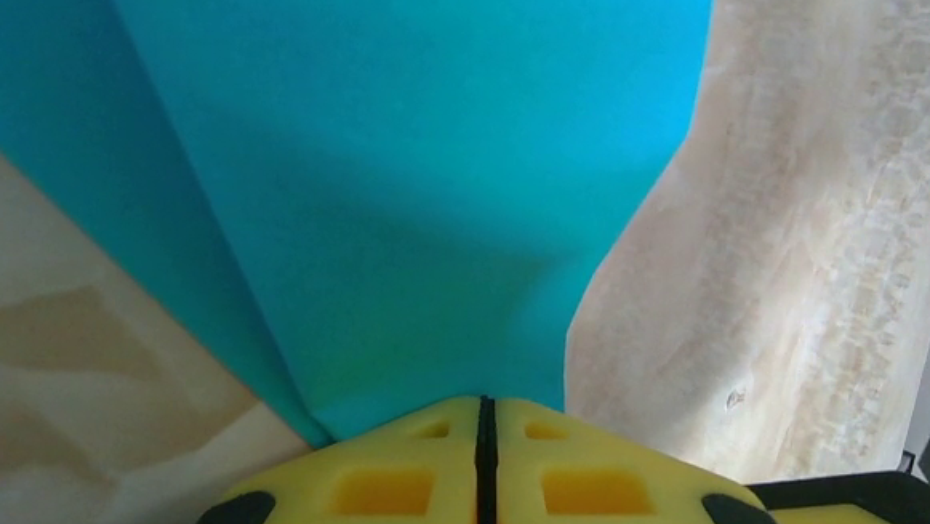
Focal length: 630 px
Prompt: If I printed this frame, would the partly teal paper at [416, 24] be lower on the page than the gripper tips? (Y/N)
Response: N.

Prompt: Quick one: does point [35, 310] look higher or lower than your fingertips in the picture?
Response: In the picture, point [35, 310] appears higher than the fingertips.

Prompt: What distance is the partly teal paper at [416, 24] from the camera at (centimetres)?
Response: I'd say 7.3 cm.

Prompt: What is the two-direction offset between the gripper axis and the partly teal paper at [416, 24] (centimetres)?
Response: Move 0.8 cm to the left and 5.8 cm up.

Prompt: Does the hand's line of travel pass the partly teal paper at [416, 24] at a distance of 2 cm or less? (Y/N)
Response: N

